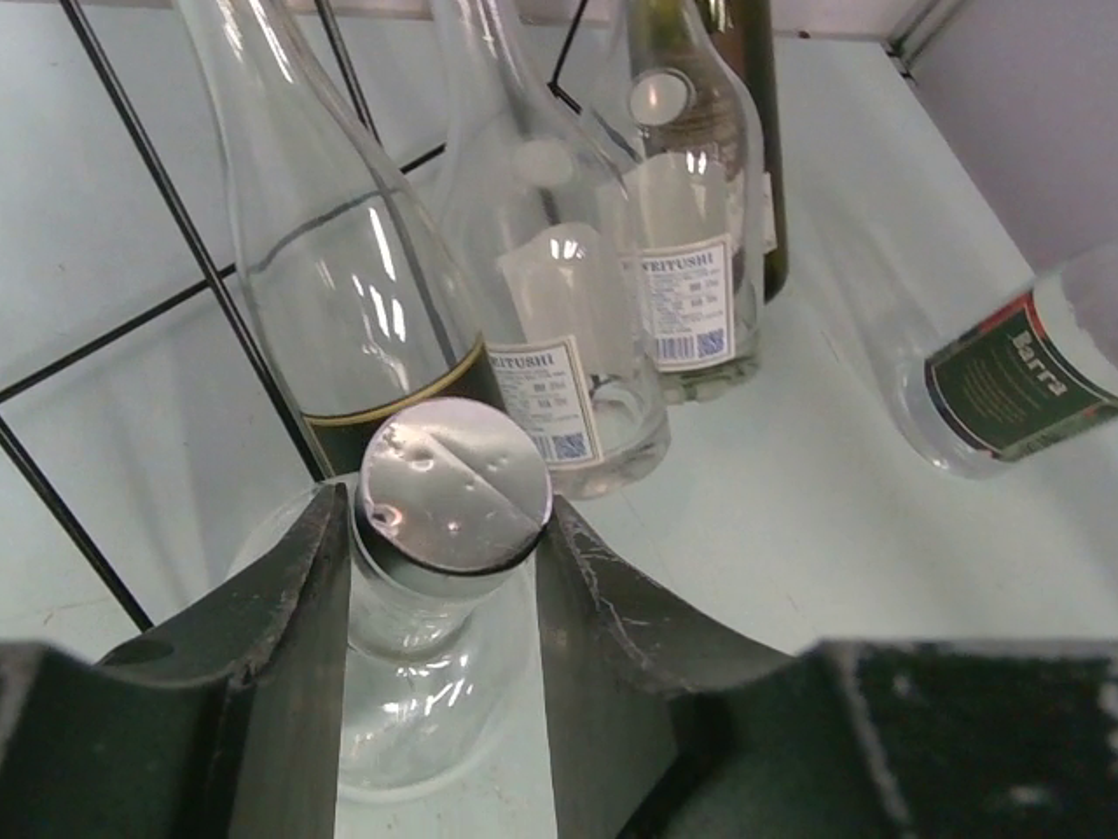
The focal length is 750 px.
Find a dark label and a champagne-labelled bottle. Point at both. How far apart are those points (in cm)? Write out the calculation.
Dark label: at (1014, 397), depth ≈ 42.7 cm
Champagne-labelled bottle: at (1085, 350), depth ≈ 39.0 cm
Difference in the image plane ≈ 2.6 cm
Depth difference = 42.7 - 39.0 = 3.7 cm
Total distance = √(difference in the image plane² + depth difference²) = √(2.6² + 3.7²) = 4.5 cm
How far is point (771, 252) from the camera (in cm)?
43.7
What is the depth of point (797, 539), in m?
0.439
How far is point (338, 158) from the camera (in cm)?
25.4
